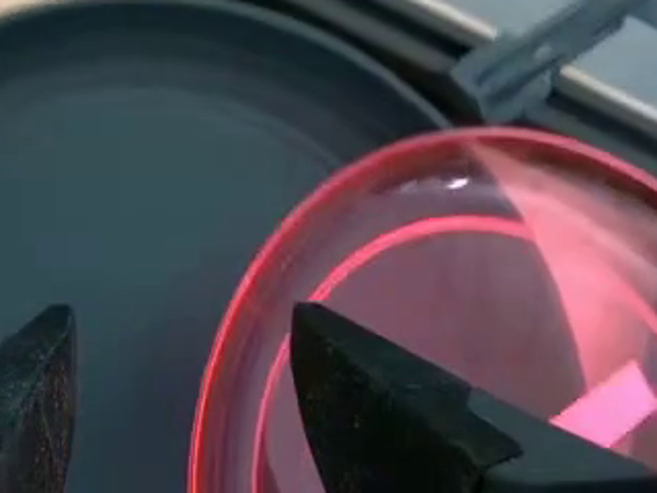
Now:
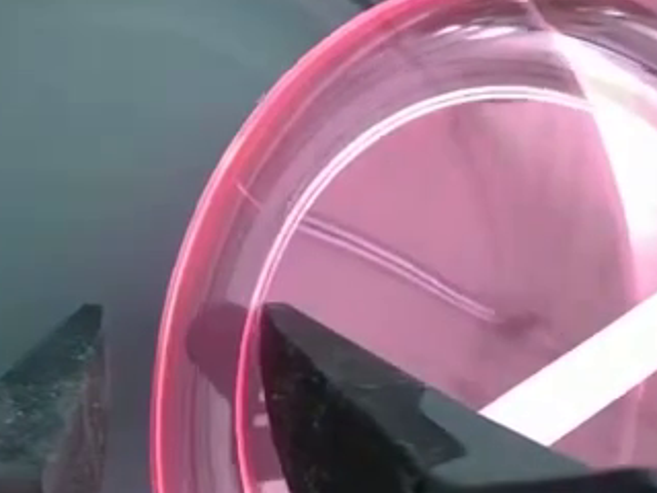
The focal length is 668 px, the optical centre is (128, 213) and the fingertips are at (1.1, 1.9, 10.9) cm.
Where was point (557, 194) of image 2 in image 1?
[512, 306]
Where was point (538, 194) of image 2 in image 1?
[497, 306]
